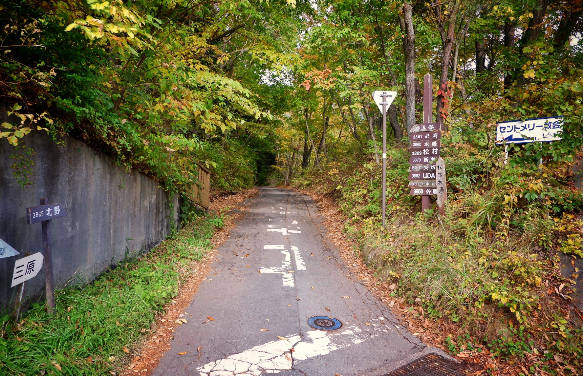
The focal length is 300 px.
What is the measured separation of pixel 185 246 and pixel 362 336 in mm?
4708

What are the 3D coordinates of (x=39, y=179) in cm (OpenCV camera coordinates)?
(-296, -10, 354)

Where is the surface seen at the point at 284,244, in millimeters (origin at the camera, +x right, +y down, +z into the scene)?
(-200, 1528, 8164)

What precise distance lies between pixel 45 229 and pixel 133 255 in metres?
2.75

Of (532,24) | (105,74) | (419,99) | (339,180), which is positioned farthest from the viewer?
(339,180)

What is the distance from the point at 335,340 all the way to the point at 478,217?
10.7 feet

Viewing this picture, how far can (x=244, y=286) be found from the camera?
5.50 metres

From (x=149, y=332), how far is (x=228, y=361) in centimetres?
123

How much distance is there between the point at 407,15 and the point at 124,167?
27.8ft

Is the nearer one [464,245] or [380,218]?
[464,245]

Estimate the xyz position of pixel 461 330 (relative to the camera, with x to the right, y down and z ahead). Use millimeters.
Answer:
(2202, 1843, 3904)

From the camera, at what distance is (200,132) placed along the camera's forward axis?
14930 millimetres

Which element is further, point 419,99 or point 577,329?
point 419,99

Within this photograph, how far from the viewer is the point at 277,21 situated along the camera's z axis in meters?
9.72

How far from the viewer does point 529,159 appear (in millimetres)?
5082

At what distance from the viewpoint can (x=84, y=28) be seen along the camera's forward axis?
104 inches

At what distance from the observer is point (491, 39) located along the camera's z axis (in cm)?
1303

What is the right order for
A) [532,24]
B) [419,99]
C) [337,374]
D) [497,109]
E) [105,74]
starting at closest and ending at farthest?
[337,374] → [105,74] → [497,109] → [532,24] → [419,99]

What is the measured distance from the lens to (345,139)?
1089 inches

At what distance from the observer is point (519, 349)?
3.43 m

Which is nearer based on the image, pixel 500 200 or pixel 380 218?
pixel 500 200

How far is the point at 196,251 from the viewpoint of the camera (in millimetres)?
6980

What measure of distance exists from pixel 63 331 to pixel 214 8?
7.62 metres
